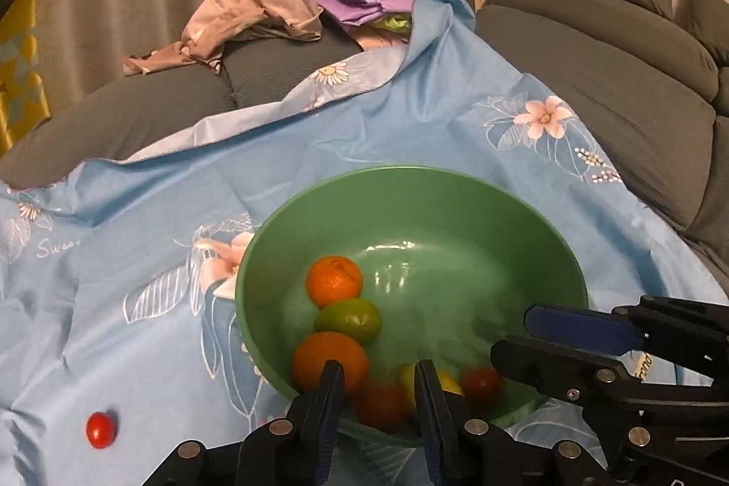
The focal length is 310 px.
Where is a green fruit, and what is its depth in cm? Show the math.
Location: (348, 321)
Endpoints: (321, 308), (381, 327)
Span in pixels = √((381 - 321)² + (327 - 308)²) = 63 px
Physical span ≈ 4.2 cm
Depth = focal length · physical span / span in pixels = 310 · 4.2 / 63 = 20.7 cm
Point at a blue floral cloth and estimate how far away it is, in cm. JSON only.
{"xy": [132, 255], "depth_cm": 27.0}
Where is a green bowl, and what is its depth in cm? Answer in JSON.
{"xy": [436, 205], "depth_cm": 24.8}
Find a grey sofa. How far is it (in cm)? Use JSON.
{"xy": [613, 78], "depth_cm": 41.6}
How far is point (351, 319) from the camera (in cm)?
19.9
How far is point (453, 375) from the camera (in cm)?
20.2
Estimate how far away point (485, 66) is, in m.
0.50
